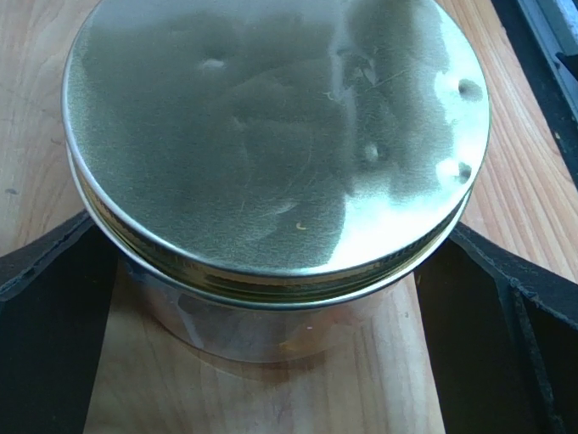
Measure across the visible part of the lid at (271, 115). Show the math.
Physical span ≈ 7.7 cm
Edges: (64, 115), (488, 115)
Apparent span = 488 − 64 = 424 px
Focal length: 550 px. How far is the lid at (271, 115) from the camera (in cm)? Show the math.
Depth = focal length × physical span ÷ apparent span = 550 × 7.7 ÷ 424 = 10.0 cm
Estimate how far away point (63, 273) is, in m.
0.107
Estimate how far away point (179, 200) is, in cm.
9.0
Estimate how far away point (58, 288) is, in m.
0.105
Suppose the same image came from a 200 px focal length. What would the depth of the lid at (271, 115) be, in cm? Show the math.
Depth = focal length × physical span ÷ apparent span = 200 × 7.7 ÷ 424 = 3.6 cm
